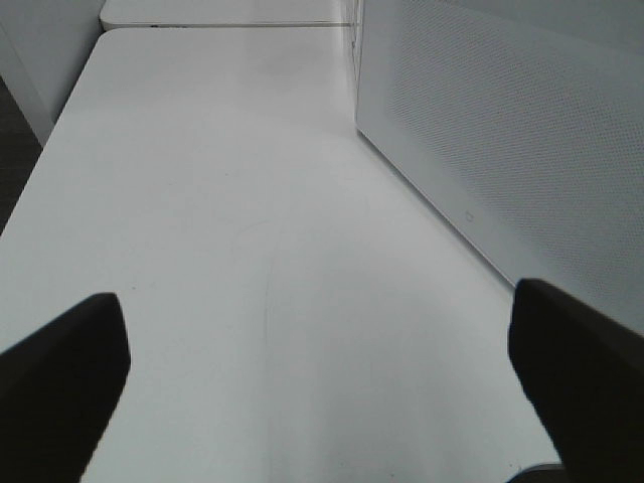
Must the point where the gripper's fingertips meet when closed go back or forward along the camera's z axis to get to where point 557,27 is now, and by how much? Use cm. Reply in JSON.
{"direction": "forward", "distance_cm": 16.3}

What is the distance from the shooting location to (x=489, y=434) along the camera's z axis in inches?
13.67

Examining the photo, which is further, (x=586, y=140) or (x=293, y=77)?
(x=293, y=77)

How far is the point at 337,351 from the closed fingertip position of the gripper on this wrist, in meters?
0.275

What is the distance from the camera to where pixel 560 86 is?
29.7cm

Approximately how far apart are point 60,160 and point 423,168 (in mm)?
374

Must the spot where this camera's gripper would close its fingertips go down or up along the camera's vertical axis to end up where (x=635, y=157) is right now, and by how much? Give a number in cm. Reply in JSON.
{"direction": "up", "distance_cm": 6.5}

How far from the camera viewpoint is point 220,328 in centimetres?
39.9

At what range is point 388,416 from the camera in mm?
355

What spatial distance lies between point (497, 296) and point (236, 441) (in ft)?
0.774

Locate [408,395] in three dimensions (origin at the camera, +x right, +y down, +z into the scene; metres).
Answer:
(0.064, 0.129, 0.364)

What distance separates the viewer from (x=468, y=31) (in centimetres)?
34.5

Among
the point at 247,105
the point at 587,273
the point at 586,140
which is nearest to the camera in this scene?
the point at 586,140

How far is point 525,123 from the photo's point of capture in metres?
0.332

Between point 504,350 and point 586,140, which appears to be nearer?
point 586,140

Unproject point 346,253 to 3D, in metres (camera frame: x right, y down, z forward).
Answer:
(0.024, 0.030, 0.447)

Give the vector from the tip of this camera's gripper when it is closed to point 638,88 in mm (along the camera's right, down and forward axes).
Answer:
(163, -99, 136)

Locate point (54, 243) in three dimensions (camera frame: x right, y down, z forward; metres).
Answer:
(-0.241, 0.021, 0.455)

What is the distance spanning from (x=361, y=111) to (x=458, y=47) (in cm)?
17.1

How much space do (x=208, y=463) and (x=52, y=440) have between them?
0.912ft

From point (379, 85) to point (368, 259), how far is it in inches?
6.48

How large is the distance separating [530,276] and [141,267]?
32.4 cm

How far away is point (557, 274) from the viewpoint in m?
0.360

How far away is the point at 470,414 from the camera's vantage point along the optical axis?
14.03 inches

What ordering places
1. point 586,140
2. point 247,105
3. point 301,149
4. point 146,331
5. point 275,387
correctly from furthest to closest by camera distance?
point 247,105 > point 301,149 > point 146,331 > point 275,387 > point 586,140

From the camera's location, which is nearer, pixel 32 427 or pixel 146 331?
pixel 32 427

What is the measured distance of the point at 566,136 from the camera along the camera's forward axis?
1.008ft
